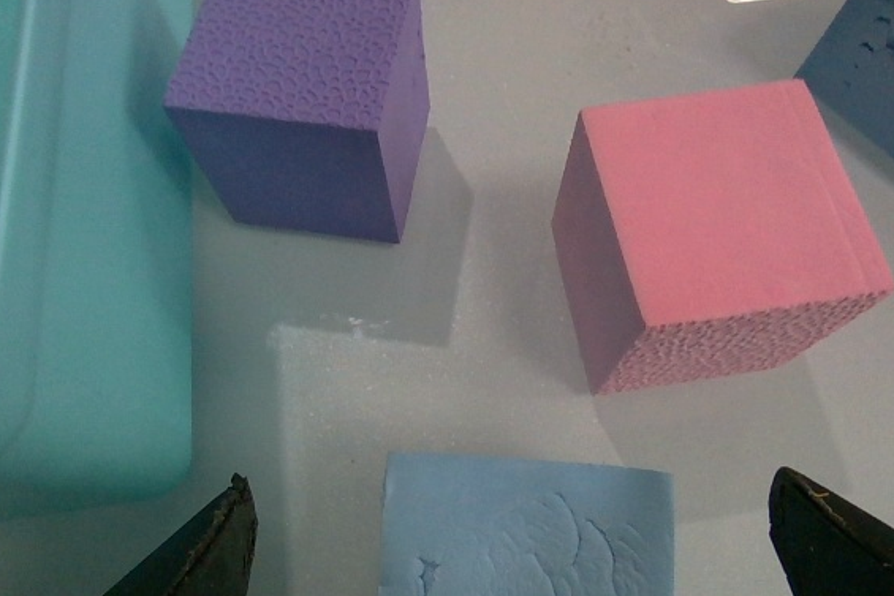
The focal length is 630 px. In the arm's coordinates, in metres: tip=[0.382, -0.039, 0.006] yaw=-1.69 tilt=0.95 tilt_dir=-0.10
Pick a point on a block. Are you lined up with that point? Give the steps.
Block: at (717, 245)
Spot straight below the gripper: (482, 506)
Offset right in the picture ≈ 0.056 m
Offset up in the picture ≈ 0.060 m
Picture right, in the arm's axes = (cos(yaw), sin(yaw)) = (cos(-1.69), sin(-1.69)) = (-0.119, -0.993)
Picture up, in the arm's axes = (-sin(yaw), cos(yaw)) = (0.993, -0.119)
Move = offset right * picture right + offset up * picture up = 0.056 * (-0.119, -0.993) + 0.060 * (0.993, -0.119) = (0.053, -0.063) m
Goal = tip + move = (0.382, -0.039) + (0.053, -0.063) = (0.435, -0.102) m
Length of the move = sqrt(0.053^2 + (-0.063)^2) = 0.082 m
Lined up (within 0.02 m)? 0.082 >= 0.02, so no
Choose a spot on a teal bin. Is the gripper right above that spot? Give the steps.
Teal bin: at (64, 206)
Spot straight below the gripper: (482, 506)
Offset right in the picture ≈ -0.086 m
Offset up in the picture ≈ 0.054 m
Picture right, in the arm's axes = (cos(yaw), sin(yaw)) = (cos(-1.69), sin(-1.69)) = (-0.119, -0.993)
Picture up, in the arm's axes = (-sin(yaw), cos(yaw)) = (0.993, -0.119)
Move = offset right * picture right + offset up * picture up = -0.086 * (-0.119, -0.993) + 0.054 * (0.993, -0.119) = (0.064, 0.079) m
Goal = tip + move = (0.382, -0.039) + (0.064, 0.079) = (0.446, 0.040) m
Length of the move = sqrt(0.064^2 + 0.079^2) = 0.102 m
Lined up (within 0.02 m)? 0.102 >= 0.02, so no
